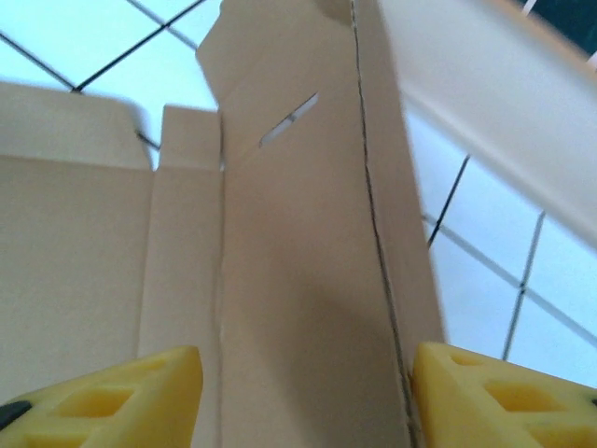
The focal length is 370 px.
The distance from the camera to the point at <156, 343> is 229 mm.
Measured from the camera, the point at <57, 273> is 226 mm away.
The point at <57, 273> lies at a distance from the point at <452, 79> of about 380 mm.
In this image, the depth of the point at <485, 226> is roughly 350 mm.
